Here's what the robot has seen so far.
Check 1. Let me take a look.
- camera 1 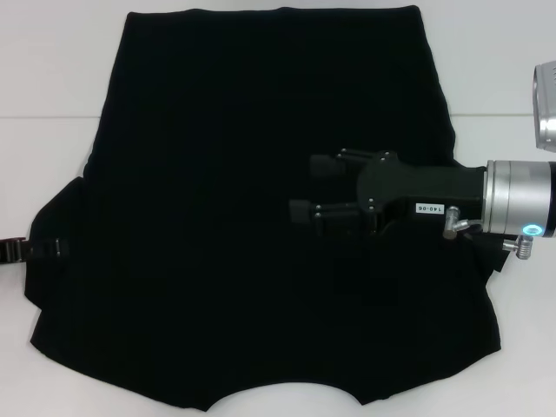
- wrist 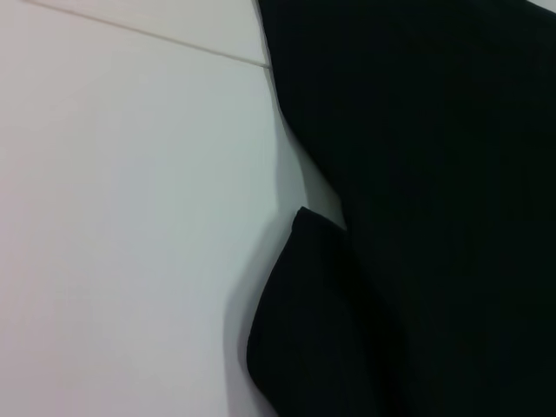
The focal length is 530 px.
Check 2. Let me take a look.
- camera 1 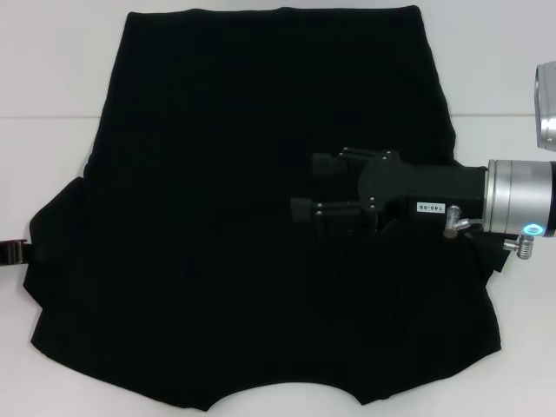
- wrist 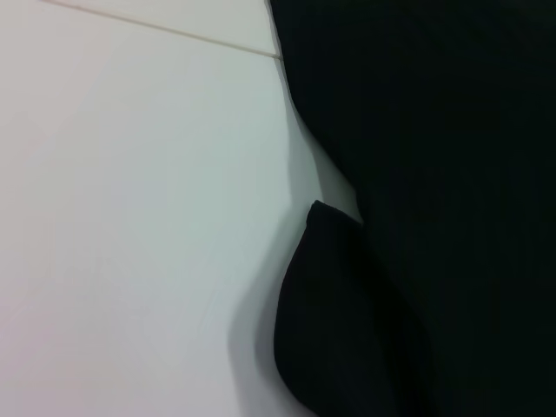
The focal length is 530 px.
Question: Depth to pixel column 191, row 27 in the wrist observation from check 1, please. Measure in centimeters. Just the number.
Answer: 35.3

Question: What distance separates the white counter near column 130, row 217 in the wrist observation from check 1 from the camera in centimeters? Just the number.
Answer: 24.5

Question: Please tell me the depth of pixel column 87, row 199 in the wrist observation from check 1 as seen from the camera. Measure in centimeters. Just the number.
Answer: 24.2

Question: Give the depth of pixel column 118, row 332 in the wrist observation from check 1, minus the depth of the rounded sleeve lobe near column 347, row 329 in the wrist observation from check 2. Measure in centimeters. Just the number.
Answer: -3.7

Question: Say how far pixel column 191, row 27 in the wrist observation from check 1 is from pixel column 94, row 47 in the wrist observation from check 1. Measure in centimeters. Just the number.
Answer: 7.3

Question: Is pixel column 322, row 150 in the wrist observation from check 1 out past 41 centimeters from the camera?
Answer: No

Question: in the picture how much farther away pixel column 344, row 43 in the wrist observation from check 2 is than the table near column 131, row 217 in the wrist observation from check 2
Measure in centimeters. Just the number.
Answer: 14.7

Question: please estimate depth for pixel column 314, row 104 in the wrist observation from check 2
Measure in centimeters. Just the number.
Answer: 33.9

